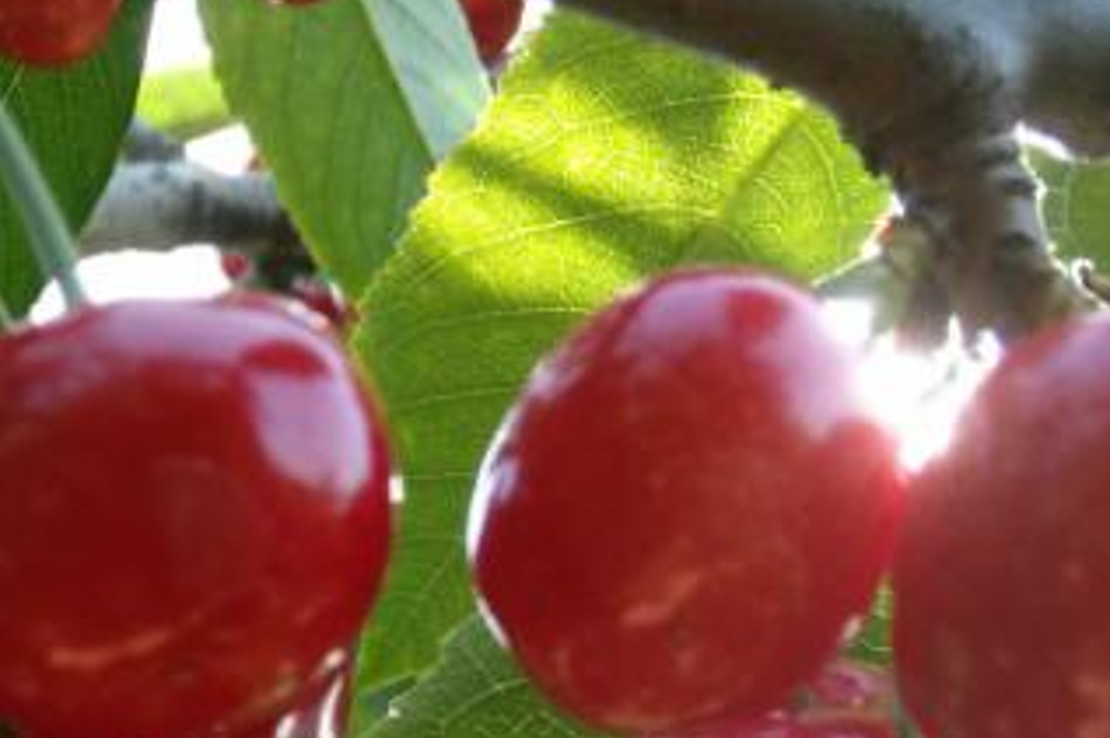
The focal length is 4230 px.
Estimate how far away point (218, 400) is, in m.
0.19
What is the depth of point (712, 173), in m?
0.29
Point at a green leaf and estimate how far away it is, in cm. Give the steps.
Pixel: (562, 250)
Edge pixels: (358, 676), (730, 75)
Span in pixels = √((730 - 358)² + (676 - 75)²) = 707 px
Real span ≈ 4.9 cm
Distance from the camera = focal length × real span / span in pixels = 4230 × 4.9 / 707 = 29.3 cm
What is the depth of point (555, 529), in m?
0.20
